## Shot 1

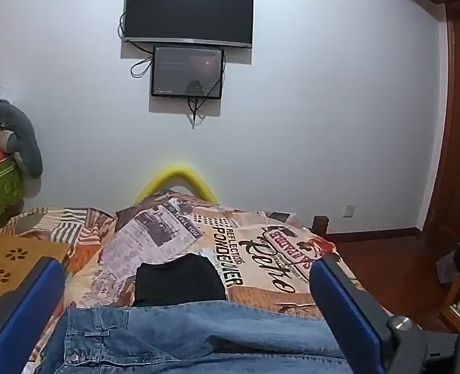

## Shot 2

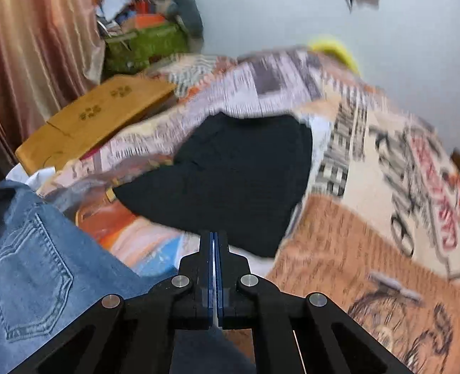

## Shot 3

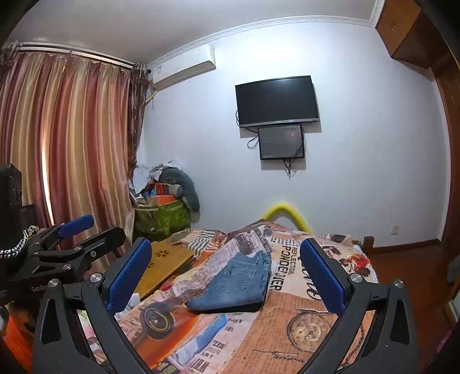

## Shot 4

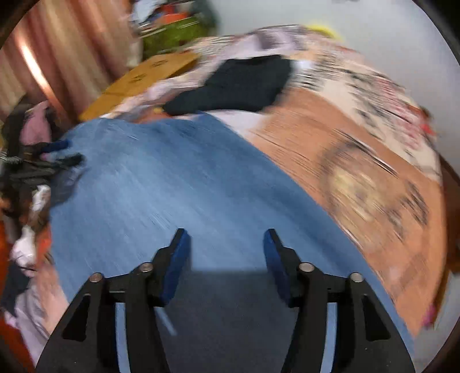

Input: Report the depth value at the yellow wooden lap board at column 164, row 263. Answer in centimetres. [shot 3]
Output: 83 centimetres.
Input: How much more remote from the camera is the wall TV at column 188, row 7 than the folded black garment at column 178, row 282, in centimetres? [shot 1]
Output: 74 centimetres.
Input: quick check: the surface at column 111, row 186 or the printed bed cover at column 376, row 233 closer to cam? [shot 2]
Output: The printed bed cover at column 376, row 233.
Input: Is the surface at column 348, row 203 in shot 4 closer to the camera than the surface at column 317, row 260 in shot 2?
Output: Yep.
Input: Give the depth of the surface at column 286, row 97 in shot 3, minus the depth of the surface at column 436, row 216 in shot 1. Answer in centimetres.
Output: -70 centimetres.
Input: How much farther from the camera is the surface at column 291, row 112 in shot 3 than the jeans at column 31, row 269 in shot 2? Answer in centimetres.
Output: 120 centimetres.
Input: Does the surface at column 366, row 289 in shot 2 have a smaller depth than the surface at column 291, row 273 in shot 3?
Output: Yep.
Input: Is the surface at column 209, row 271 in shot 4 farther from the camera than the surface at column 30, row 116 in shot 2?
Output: Nope.
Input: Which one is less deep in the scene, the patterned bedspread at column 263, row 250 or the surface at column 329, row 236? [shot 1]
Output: The patterned bedspread at column 263, row 250.
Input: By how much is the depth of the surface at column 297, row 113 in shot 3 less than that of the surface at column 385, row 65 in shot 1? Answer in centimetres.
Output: 49 centimetres.
